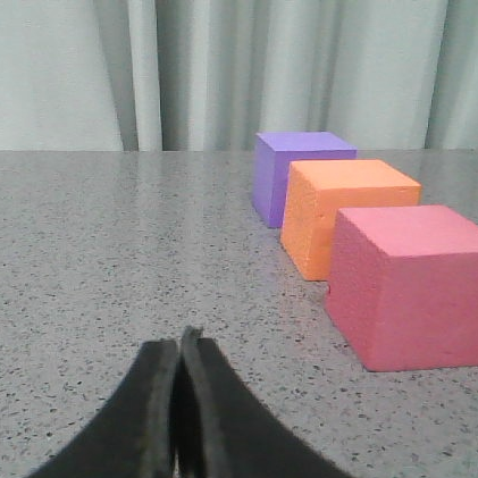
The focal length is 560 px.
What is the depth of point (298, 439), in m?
0.08
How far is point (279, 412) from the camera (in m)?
0.23
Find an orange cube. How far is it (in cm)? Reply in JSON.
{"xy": [324, 186], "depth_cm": 32.0}
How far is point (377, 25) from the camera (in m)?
0.61
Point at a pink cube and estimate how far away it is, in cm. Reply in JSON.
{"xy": [419, 281], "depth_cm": 23.9}
